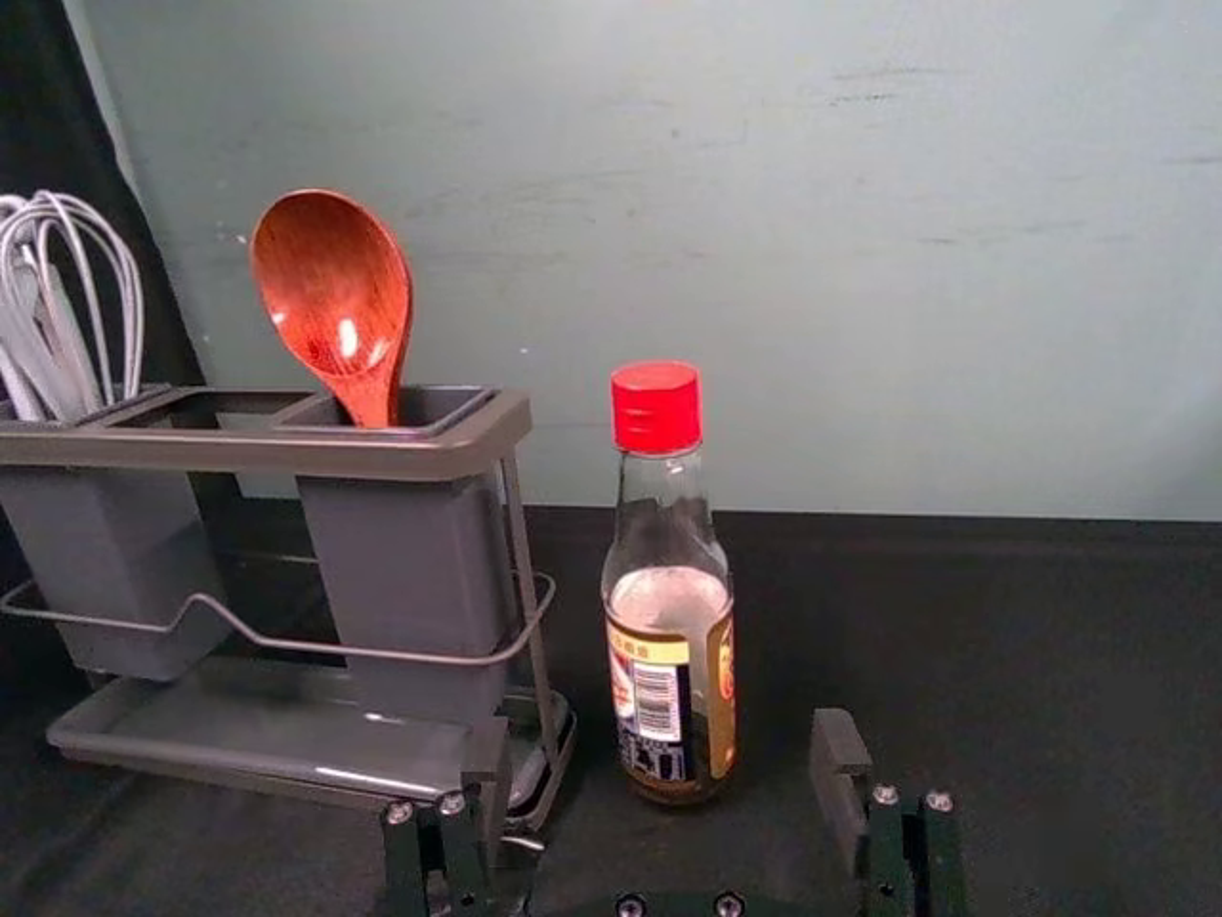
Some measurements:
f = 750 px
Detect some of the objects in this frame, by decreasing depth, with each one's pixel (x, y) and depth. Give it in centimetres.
red wooden spoon: [335, 285], 27.9 cm
glass bottle with red cap: [665, 583], 25.6 cm
gray utensil holder rack: [419, 530], 24.8 cm

